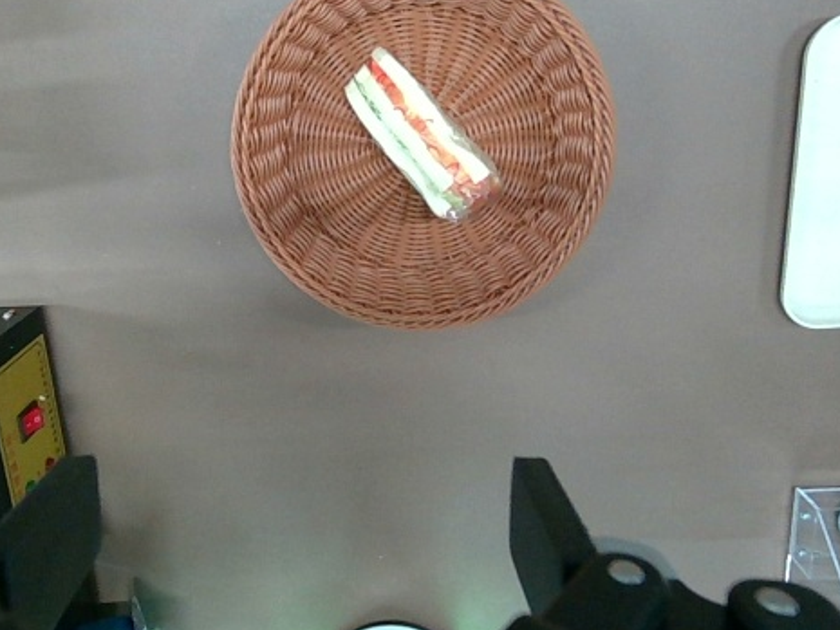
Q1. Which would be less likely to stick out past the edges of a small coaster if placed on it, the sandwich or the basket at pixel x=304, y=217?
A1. the sandwich

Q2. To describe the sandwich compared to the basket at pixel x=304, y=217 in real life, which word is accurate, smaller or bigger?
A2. smaller

